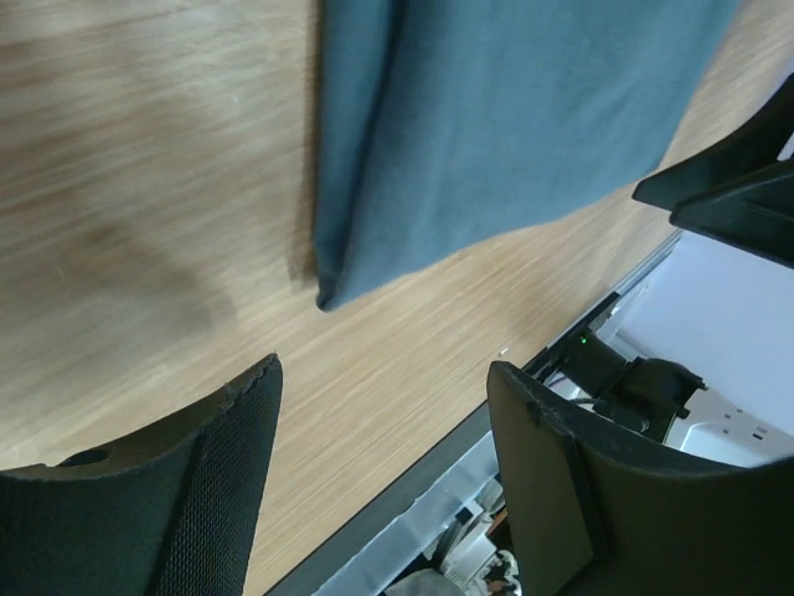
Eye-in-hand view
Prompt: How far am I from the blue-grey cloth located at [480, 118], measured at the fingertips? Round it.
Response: My estimate: 0.08 metres.

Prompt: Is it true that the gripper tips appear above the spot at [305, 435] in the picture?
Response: Yes.

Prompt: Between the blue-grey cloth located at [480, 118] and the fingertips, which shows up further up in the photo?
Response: In the photo, the blue-grey cloth located at [480, 118] appears further up.

